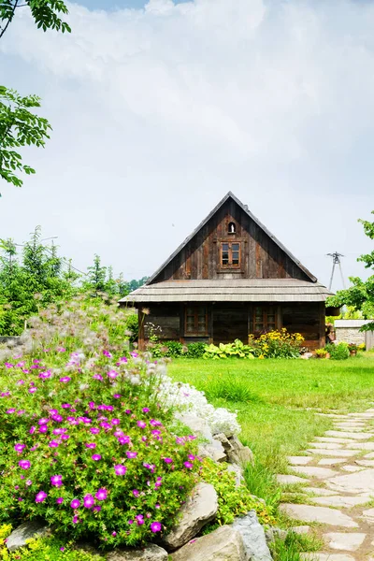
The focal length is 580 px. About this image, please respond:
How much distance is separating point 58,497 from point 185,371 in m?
12.5

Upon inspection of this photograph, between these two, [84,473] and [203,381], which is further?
[203,381]

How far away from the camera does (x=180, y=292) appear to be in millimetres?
23031

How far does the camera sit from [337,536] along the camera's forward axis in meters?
4.25

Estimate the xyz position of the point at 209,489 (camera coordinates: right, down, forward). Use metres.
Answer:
(0.15, 1.35, 3.76)

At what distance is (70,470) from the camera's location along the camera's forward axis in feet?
11.1

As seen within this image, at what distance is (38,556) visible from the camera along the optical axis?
3186 millimetres

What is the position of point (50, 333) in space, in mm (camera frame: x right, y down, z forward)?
(-1255, 484, 5324)

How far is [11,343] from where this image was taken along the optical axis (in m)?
5.40

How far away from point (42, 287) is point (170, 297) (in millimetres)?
5441

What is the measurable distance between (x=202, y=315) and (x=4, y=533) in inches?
809

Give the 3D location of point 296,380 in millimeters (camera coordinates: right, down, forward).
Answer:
(2637, 2390, 13945)

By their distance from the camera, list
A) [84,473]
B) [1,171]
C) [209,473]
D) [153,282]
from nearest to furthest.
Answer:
[84,473] < [209,473] < [1,171] < [153,282]

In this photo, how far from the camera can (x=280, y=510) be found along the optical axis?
4707mm

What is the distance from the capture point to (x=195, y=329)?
23.7m

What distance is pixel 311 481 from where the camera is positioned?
5551 millimetres

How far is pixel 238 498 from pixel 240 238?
2041cm

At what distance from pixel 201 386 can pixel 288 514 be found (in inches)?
203

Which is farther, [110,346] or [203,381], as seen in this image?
[203,381]

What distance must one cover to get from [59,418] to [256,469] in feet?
7.41

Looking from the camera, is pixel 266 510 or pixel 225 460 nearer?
pixel 266 510

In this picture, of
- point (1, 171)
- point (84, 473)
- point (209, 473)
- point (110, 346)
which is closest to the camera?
point (84, 473)

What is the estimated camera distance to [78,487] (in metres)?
3.35
